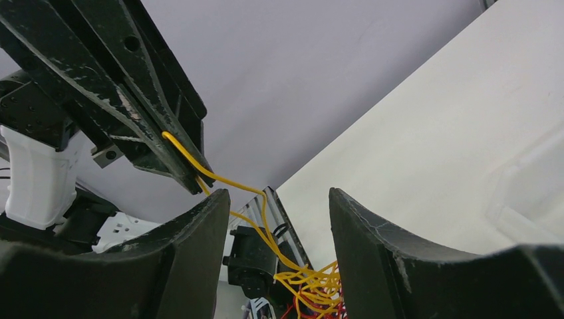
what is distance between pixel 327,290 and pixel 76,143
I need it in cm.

39.5 cm

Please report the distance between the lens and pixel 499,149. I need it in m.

0.425 m

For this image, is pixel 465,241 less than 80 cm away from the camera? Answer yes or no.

yes

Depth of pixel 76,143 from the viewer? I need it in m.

0.311 m

